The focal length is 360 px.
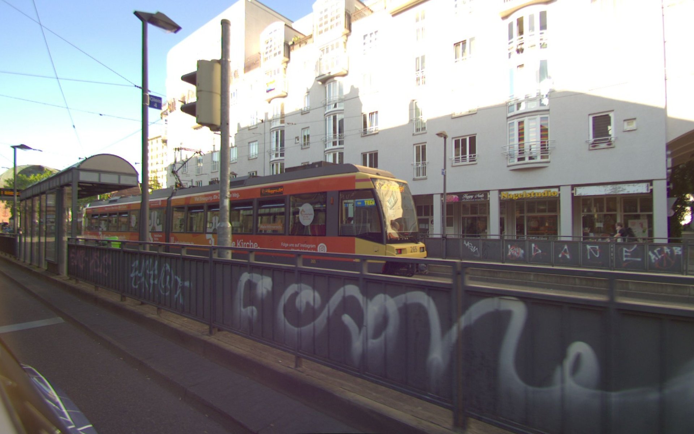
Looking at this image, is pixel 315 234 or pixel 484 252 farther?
pixel 484 252

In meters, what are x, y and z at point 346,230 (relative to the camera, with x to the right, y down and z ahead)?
(0.15, 0.40, 10.17)

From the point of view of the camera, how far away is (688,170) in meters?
23.1

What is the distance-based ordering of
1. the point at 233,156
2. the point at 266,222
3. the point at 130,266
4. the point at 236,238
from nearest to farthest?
the point at 130,266 → the point at 236,238 → the point at 266,222 → the point at 233,156

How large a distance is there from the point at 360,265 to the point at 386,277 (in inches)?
41.5

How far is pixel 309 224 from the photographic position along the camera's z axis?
35.1 feet

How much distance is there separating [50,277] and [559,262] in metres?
13.8

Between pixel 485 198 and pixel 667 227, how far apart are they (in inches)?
296

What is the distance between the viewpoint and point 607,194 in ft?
53.2

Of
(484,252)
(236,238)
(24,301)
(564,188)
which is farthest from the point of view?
(564,188)

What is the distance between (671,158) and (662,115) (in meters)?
1.81

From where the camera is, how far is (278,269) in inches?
475

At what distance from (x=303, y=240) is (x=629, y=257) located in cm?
876

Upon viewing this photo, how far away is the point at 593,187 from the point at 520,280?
10334 millimetres

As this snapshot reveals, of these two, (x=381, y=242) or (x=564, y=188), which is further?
(x=564, y=188)

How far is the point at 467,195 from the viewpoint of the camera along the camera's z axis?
2036 cm

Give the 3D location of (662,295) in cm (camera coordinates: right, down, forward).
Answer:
(664, 160, 747)

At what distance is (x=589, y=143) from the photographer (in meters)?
16.6

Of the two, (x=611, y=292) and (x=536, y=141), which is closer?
(x=611, y=292)

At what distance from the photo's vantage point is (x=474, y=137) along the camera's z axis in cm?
2006

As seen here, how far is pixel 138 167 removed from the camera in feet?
18.2

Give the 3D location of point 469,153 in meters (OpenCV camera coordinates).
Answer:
(8.60, -4.05, 24.24)

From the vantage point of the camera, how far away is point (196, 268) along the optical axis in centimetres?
1432
